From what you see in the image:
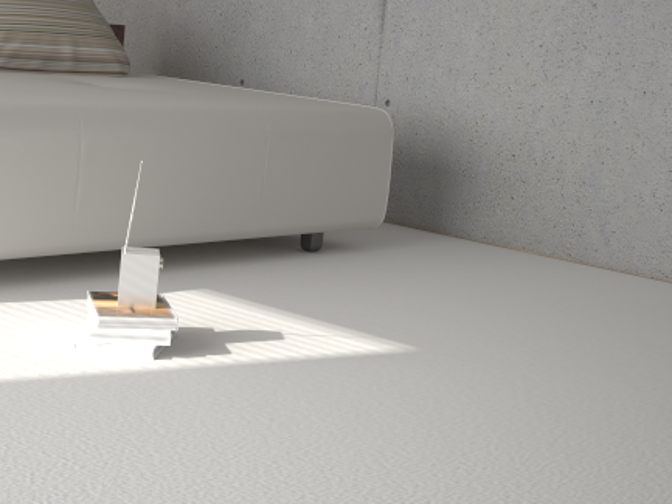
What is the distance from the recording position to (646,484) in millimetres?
2647

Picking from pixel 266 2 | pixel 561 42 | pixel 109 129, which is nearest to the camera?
pixel 109 129

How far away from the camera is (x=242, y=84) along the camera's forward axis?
631 centimetres

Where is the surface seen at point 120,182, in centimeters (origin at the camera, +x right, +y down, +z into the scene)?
(-63, -21, 400)

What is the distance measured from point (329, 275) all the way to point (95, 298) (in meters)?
1.26

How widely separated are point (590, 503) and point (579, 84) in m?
2.90

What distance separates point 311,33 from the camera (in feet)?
19.7

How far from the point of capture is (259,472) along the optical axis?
250 cm

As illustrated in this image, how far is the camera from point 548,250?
530 cm

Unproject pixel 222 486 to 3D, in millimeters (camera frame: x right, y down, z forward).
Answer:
(-196, 404, 2414)

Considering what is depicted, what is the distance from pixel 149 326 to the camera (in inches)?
127

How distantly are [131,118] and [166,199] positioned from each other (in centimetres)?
29

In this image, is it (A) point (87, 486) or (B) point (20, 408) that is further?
(B) point (20, 408)

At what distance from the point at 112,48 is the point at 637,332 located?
8.06 feet

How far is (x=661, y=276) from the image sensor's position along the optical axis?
16.4 ft

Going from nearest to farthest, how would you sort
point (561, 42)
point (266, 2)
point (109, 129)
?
1. point (109, 129)
2. point (561, 42)
3. point (266, 2)

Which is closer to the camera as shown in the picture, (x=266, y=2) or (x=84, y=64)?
(x=84, y=64)

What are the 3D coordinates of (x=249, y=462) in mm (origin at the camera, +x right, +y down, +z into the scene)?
(-159, 384, 2548)

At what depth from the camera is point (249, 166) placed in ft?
14.5

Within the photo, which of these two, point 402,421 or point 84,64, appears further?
point 84,64

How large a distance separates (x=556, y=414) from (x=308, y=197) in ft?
5.83

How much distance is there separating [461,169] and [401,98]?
425 millimetres

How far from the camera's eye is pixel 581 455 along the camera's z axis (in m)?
2.79
